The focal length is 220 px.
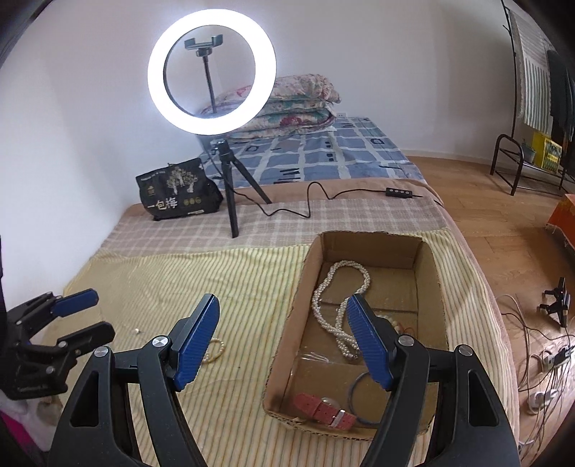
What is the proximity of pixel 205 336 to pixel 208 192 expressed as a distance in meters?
0.480

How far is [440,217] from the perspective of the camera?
38.3 cm

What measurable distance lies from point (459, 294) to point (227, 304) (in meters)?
0.363

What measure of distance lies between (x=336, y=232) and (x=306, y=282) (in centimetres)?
9.0

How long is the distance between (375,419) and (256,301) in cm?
23.4

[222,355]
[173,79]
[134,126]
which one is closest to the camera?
[222,355]

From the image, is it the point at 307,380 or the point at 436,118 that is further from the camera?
the point at 436,118

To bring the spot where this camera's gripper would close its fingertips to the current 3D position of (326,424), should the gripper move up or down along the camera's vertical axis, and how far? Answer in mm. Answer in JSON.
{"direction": "down", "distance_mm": 124}

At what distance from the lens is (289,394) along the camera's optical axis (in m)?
0.207

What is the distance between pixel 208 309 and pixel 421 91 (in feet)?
5.780

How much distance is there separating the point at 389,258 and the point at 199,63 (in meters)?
1.480

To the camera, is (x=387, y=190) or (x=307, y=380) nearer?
(x=307, y=380)

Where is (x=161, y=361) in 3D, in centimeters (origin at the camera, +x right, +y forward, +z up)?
(-4.3, 6.1, -4.3)

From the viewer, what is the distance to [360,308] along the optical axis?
9.8 centimetres

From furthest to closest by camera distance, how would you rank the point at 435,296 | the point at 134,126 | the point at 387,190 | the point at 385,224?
the point at 134,126
the point at 387,190
the point at 385,224
the point at 435,296

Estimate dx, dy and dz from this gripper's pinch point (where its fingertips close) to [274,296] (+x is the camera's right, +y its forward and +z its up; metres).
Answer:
(-0.013, 0.192, -0.048)

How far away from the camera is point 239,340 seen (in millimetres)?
274

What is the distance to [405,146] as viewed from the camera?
139.0 centimetres

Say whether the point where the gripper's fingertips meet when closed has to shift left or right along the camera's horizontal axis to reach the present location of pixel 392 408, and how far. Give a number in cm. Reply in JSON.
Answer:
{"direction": "right", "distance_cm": 2.9}

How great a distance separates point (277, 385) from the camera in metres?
0.191

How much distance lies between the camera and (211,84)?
31.1 centimetres

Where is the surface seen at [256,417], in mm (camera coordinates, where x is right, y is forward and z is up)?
(-30, 192, -205)

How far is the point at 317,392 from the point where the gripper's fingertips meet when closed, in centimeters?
15.9

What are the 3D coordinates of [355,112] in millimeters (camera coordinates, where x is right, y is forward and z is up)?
(508, 1310, 881)

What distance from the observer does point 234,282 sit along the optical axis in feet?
1.174

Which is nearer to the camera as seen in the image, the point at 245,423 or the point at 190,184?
the point at 245,423

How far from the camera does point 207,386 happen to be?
22.6cm
